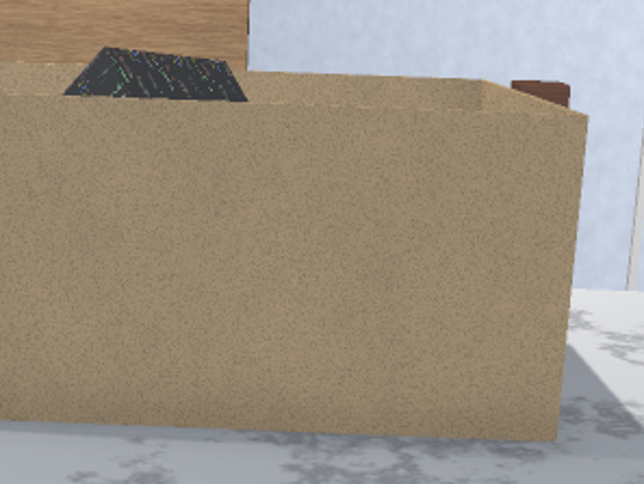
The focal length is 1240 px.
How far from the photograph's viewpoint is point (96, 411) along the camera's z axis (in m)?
0.832

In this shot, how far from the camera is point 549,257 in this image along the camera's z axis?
824mm

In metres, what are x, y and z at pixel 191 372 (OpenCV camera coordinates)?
(-0.088, 0.088, 0.830)

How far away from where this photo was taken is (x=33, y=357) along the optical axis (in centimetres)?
82.3

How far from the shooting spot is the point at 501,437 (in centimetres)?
84.6

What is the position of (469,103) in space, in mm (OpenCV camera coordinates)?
(139, -131, 1200)

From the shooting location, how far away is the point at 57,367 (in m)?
0.825

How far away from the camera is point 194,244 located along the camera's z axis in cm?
81.4

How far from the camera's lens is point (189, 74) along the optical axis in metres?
1.030

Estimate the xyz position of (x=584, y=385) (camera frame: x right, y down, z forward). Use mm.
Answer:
(208, 114, 994)

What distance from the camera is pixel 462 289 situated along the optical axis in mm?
826

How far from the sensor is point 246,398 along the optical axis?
2.737 feet
